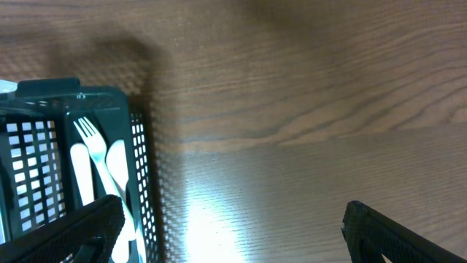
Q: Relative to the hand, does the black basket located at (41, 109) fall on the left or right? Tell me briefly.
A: Should be left.
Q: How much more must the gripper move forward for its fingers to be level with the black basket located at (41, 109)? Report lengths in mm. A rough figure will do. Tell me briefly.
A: Roughly 164 mm.
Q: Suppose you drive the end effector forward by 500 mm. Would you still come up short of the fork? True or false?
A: false
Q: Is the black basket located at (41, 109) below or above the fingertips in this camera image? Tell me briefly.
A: The black basket located at (41, 109) appears above the fingertips in the camera image.
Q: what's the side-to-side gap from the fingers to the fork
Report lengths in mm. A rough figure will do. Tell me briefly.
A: About 172 mm left.
